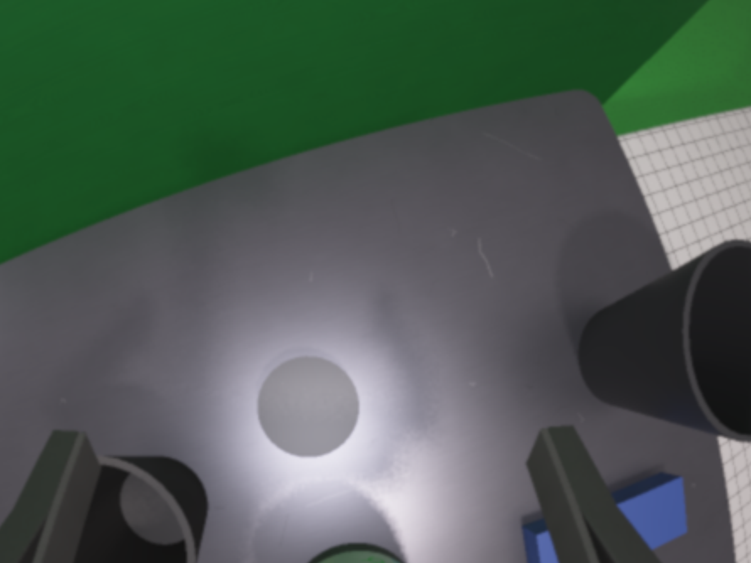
fingers to the cap how far
A: 138 millimetres B: 77 millimetres
Answer: A
Determine if the cup seen at (724, 343) is positioned left of the end effector.
A: Yes B: No
Answer: B
Fingertips to the cup seen at (137, 543), what's the distance?
A: 20 millimetres B: 181 millimetres C: 42 millimetres D: 87 millimetres
Answer: B
